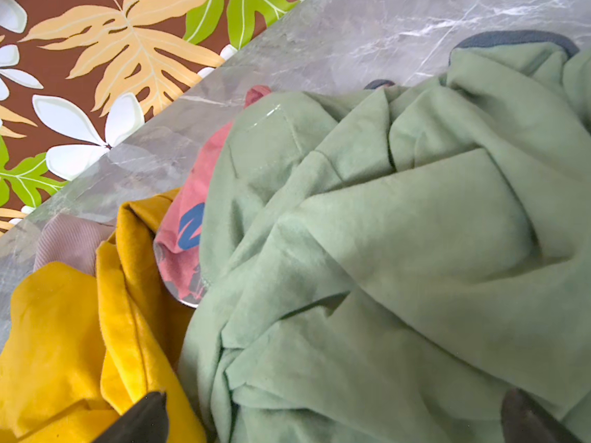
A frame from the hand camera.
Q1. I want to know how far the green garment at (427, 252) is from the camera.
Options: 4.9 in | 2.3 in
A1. 4.9 in

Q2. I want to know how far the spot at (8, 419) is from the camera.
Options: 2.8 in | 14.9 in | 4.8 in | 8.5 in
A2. 8.5 in

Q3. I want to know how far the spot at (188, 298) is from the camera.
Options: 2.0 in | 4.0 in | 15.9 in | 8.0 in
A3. 8.0 in

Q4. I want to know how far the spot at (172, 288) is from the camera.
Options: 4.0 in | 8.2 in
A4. 8.2 in

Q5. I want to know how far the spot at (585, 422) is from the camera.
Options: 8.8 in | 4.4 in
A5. 4.4 in

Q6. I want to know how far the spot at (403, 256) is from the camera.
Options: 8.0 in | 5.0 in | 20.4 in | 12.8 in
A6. 5.0 in

